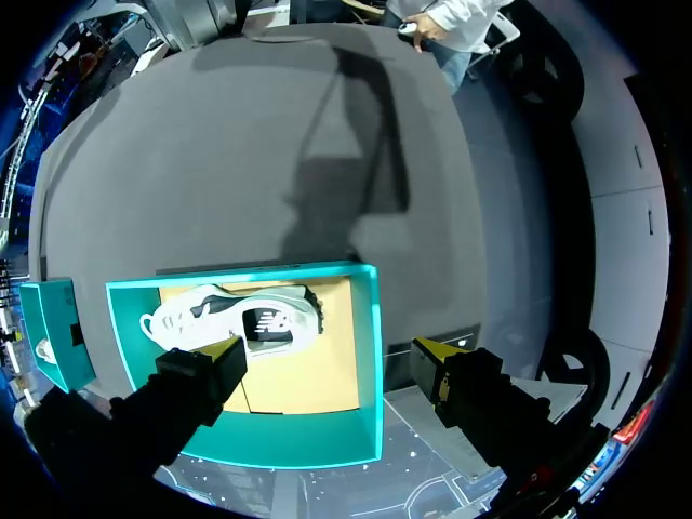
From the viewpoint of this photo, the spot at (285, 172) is 36 cm away.
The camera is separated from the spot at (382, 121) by 37 cm.
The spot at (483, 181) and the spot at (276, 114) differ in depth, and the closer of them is the spot at (276, 114).
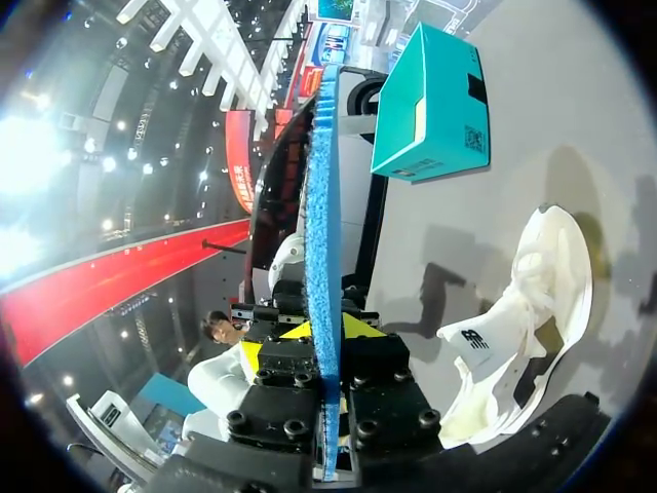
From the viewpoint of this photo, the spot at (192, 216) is 465 cm away.
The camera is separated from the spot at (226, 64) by 390 cm.
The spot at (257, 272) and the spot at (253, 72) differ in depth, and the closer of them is the spot at (257, 272).
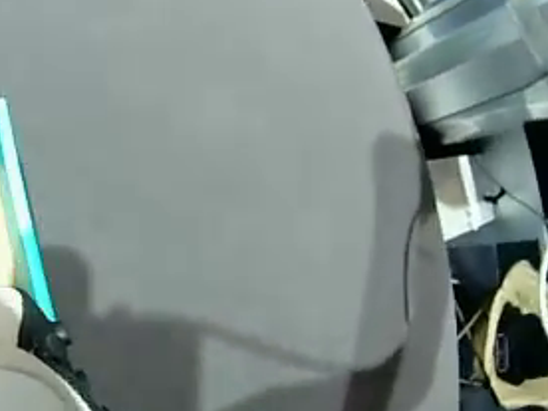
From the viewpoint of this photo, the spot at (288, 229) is 50 cm away.
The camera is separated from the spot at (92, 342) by 35 cm.
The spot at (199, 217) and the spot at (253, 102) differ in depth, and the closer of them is the spot at (199, 217).
